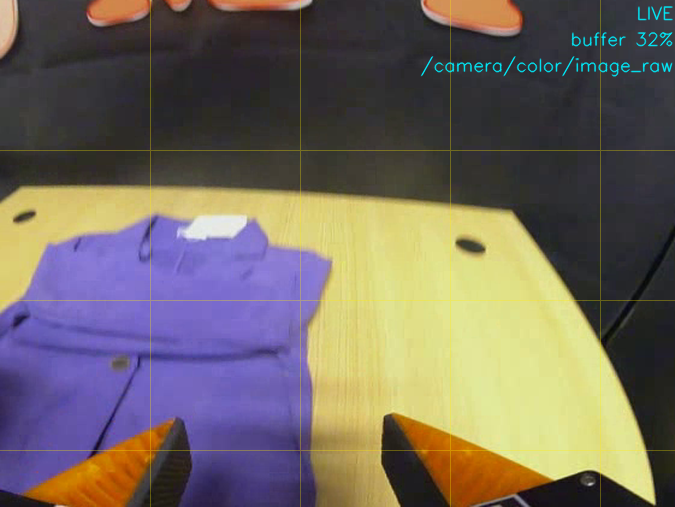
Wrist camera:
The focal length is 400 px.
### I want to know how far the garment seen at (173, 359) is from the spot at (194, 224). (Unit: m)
0.317 m

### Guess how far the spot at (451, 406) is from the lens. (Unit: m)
0.340 m

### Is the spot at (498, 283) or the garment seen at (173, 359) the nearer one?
the garment seen at (173, 359)

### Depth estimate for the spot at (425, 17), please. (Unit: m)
0.458 m

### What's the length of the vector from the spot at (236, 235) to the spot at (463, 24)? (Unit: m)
0.514 m

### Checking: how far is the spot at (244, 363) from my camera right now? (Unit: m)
0.363 m

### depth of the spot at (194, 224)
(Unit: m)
0.602 m

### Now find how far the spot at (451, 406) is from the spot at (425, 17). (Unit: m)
0.566 m

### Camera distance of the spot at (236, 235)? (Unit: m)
0.573 m

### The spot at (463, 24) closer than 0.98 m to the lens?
yes

